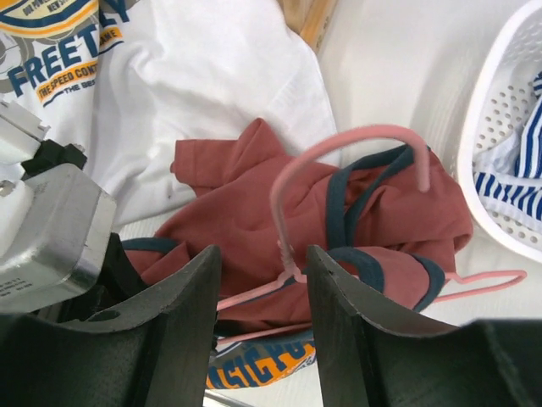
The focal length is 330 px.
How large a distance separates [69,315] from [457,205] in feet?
0.87

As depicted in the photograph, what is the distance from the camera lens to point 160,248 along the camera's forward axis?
275 millimetres

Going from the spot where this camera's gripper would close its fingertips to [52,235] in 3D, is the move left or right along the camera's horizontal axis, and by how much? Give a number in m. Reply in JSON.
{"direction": "left", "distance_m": 0.060}

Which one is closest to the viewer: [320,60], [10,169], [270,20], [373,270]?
[10,169]

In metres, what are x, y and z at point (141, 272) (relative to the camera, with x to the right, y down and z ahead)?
(-0.102, 0.052, 0.261)

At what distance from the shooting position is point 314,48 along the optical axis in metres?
0.34

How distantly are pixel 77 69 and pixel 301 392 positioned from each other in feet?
1.21

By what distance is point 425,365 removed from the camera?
0.04 meters

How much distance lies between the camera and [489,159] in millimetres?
335

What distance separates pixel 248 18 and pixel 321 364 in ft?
1.05

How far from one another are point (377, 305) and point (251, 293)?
181 millimetres

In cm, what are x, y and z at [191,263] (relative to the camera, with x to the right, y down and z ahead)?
(-2.8, 2.0, 11.7)

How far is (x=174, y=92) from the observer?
1.113 feet

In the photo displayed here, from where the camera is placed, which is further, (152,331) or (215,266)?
(215,266)

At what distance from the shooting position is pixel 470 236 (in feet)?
0.84

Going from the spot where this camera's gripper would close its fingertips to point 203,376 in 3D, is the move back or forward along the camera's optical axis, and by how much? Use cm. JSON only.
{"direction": "back", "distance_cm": 4.2}

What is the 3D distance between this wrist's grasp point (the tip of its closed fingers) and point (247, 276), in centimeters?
13.3

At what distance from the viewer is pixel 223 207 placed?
29.7 centimetres

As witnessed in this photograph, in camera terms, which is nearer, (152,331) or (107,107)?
(152,331)

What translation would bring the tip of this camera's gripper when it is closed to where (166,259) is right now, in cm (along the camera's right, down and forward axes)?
(-8.1, 2.3, 11.8)

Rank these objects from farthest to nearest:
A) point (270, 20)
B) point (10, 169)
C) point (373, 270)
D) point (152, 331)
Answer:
point (270, 20) > point (373, 270) > point (10, 169) > point (152, 331)

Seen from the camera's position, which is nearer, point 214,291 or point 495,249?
point 214,291

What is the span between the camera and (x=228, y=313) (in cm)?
26.7

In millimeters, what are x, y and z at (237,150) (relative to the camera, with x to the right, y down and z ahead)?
(-33, -54, 324)

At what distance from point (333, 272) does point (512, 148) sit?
0.33 meters

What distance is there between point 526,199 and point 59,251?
1.298ft

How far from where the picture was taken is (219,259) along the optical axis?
5.41 inches
